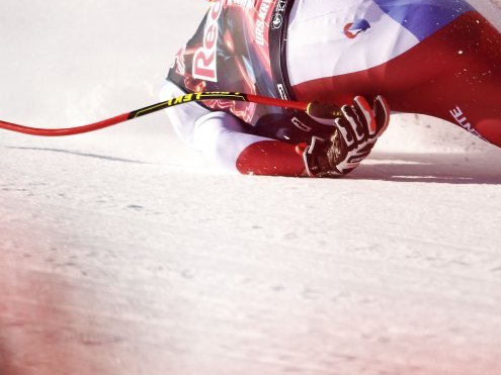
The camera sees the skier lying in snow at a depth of 1.67 m.
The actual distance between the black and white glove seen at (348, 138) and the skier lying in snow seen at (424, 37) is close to 0.19 m.
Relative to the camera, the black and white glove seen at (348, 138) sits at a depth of 1.68 m.
